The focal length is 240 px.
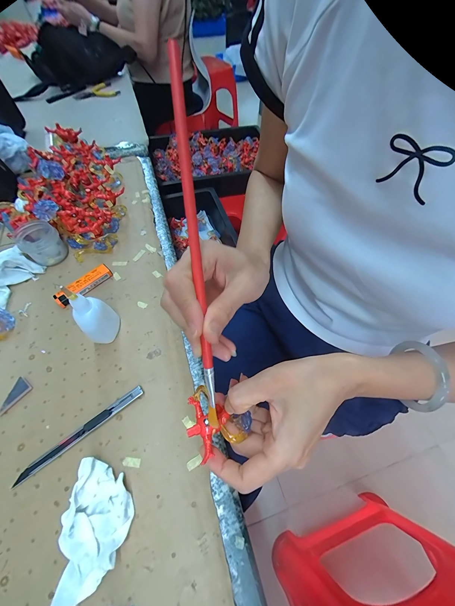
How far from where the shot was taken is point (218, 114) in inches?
80.83

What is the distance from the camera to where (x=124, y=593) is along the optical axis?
0.20m

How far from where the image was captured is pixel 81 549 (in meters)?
0.20

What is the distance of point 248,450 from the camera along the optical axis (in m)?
0.20

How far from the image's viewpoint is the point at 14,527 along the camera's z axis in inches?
8.77

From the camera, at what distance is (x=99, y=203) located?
0.41 meters

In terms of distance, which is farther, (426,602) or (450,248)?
(426,602)

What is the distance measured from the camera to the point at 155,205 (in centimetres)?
46.7

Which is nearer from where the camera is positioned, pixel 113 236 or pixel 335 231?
pixel 335 231

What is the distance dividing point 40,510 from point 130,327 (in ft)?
0.64

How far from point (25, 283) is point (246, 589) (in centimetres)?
44.8

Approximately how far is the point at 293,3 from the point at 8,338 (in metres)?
0.45

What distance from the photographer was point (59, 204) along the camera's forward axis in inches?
15.82

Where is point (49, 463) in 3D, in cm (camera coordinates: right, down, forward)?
(-17.9, 16.2, 24.5)

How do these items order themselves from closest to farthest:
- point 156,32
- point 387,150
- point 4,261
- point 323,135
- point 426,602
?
point 387,150 → point 323,135 → point 4,261 → point 426,602 → point 156,32

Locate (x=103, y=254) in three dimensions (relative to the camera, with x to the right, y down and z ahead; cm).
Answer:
(-19.7, -7.8, 38.9)

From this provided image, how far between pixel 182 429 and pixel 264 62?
368 millimetres

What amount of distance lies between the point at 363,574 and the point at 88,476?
3.423 feet

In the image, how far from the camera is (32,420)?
26.7 cm

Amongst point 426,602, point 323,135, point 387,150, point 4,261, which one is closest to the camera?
point 387,150

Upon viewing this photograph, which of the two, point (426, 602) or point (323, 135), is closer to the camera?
point (323, 135)

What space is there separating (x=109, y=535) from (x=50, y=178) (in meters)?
0.50

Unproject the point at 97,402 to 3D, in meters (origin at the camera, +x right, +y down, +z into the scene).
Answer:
(-0.147, 0.113, 0.276)
